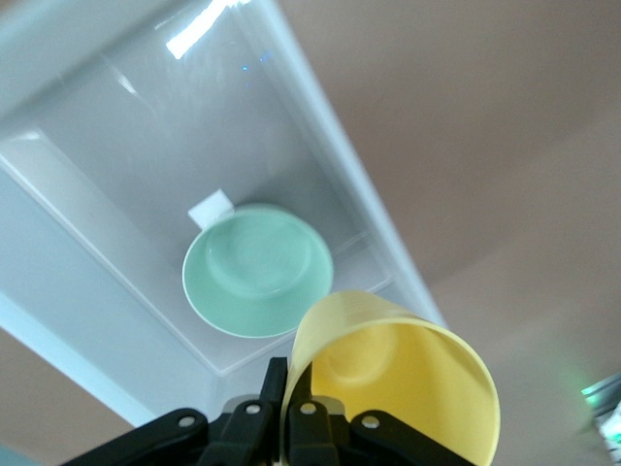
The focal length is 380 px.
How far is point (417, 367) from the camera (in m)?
0.20
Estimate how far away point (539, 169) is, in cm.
34.8
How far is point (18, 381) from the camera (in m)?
0.39
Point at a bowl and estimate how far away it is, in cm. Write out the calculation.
Pixel: (258, 270)
Opposite edges: (208, 323), (303, 221)
Span in the image = √((303 − 208)² + (323 − 221)²) = 139 px
Physical span ≈ 12.9 cm
Distance from the camera = focal length × physical span ÷ span in the image = 380 × 12.9 ÷ 139 = 35.3 cm
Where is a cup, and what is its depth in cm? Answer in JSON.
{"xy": [408, 382], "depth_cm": 20.5}
